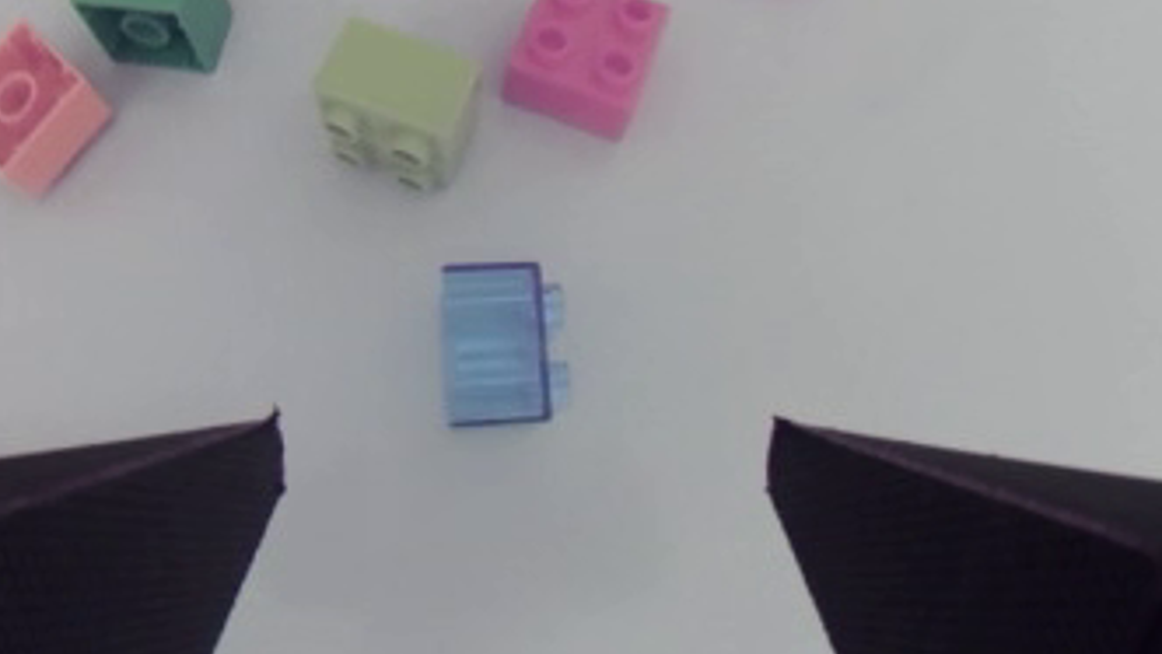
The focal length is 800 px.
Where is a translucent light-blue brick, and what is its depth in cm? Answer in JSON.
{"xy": [502, 306], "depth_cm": 15.2}
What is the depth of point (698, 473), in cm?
17.6
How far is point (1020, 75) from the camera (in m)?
0.219
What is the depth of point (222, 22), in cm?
19.0
